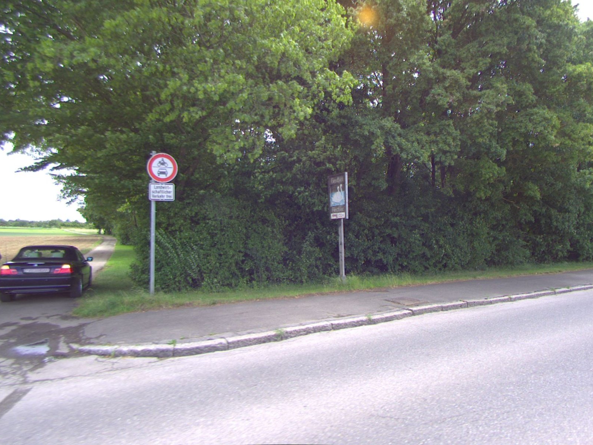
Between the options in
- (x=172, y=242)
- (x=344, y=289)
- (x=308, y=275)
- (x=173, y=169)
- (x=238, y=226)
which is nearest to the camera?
(x=173, y=169)

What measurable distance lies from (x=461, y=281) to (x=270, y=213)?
19.1 ft

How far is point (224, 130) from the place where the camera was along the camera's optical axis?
6.64 meters

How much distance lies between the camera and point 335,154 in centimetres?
1041

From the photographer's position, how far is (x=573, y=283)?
1063 centimetres

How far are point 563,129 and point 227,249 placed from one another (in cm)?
1069

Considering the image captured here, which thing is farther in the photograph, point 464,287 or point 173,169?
point 464,287

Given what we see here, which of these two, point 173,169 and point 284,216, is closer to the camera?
point 173,169

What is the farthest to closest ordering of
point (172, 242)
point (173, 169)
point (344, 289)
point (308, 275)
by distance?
point (308, 275) > point (172, 242) > point (344, 289) > point (173, 169)

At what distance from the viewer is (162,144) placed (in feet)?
31.3

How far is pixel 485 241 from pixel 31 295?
1603 centimetres

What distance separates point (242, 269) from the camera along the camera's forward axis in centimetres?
1153

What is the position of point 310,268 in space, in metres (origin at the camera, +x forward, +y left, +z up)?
(12.49, -0.46, -1.51)

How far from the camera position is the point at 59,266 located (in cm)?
878

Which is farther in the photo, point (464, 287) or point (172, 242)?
point (172, 242)

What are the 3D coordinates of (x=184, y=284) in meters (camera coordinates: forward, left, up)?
(10.06, 3.12, -1.67)

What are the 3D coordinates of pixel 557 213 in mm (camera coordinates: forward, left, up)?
(16324, -11507, 384)

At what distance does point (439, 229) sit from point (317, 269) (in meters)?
5.08

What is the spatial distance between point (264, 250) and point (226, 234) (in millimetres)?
1301

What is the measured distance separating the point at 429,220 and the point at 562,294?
5750 millimetres

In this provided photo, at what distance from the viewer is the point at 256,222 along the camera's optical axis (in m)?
11.3

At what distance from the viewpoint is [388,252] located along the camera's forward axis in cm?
1379

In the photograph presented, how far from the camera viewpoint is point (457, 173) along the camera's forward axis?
44.0 ft
